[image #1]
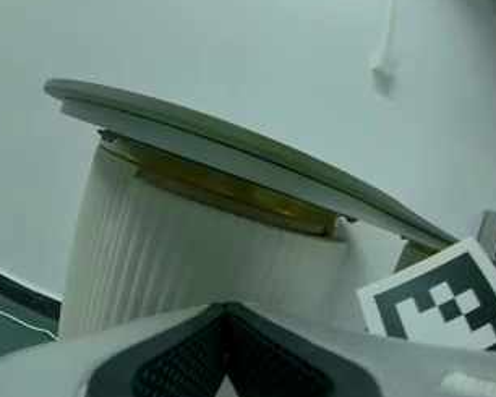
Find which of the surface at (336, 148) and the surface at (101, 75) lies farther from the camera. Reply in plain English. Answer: The farther one is the surface at (336, 148).
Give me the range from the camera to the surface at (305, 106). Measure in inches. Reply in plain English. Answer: I'd say 31.9 in.
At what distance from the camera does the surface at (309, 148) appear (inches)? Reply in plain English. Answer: The camera is 32.8 in from the surface at (309, 148).
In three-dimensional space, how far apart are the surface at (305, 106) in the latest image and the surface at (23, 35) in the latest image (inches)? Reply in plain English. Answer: About 41.5 in apart.
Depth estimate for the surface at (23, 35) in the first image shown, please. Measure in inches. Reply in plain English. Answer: About 21.9 in from the camera.
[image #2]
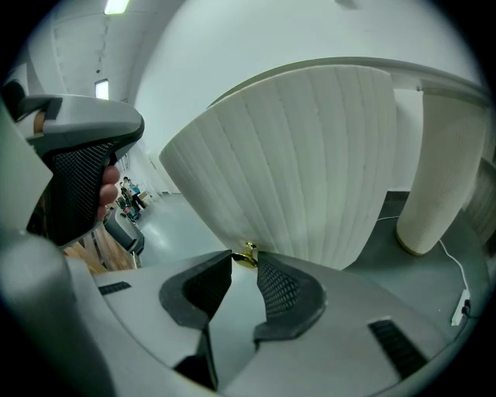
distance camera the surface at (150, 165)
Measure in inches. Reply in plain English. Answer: 105.0 in or so.
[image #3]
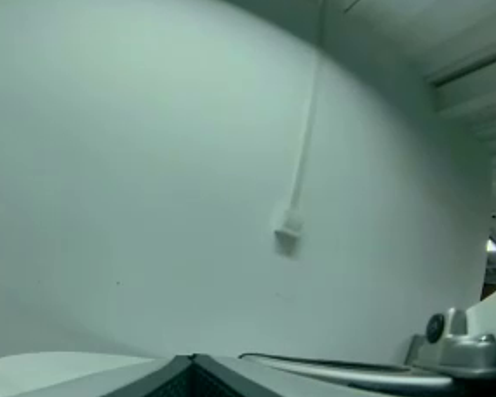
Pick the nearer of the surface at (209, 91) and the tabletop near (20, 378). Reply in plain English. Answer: The tabletop near (20, 378).
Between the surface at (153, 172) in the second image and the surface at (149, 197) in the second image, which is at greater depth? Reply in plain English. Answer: The surface at (149, 197) in the second image is further away.
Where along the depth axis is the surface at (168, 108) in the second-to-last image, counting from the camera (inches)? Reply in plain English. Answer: I'd estimate 43.7 in.
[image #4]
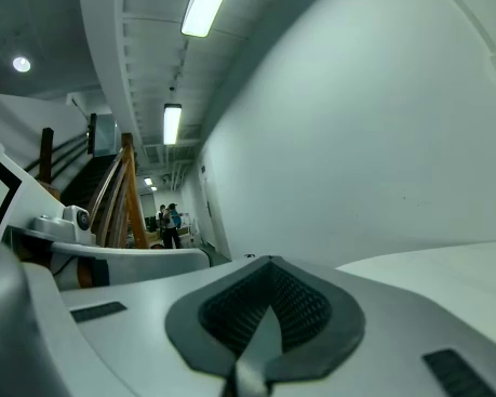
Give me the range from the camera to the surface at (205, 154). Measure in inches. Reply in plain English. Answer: Around 119.6 in.
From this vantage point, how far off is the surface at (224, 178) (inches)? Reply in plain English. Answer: It's roughly 89.7 in from the lens.
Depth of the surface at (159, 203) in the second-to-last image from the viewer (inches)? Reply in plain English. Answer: Somewhere near 32.5 in.
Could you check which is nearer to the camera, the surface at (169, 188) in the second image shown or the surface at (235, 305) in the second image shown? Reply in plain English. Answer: Closer: the surface at (235, 305) in the second image shown
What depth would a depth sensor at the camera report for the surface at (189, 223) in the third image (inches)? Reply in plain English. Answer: About 33.7 in from the camera.
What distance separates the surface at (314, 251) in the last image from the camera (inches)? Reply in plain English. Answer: That's 41.3 in.
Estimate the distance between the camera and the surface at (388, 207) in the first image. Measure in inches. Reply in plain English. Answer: I'd say 7.2 in.
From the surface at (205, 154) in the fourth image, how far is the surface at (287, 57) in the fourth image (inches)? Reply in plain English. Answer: That's roughly 95.4 in.
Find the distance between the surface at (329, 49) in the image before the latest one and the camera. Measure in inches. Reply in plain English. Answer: It's 51.1 in away.
